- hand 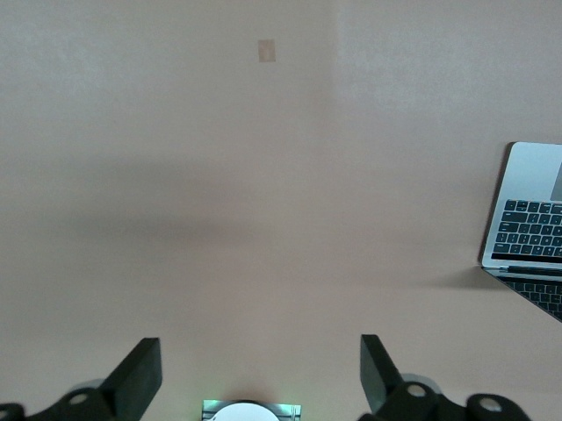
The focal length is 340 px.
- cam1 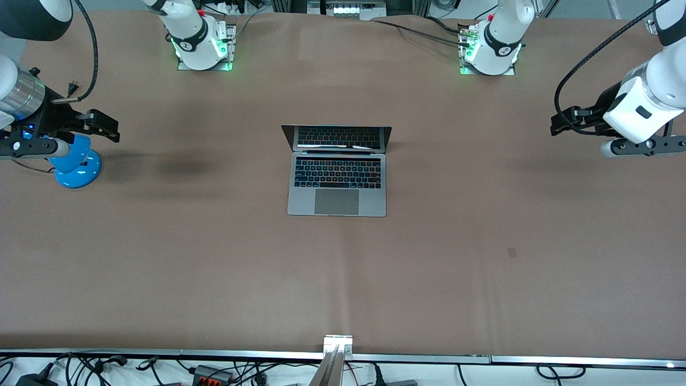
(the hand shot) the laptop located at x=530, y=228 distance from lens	55.5 cm
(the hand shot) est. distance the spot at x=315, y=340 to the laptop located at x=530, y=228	41.3 cm
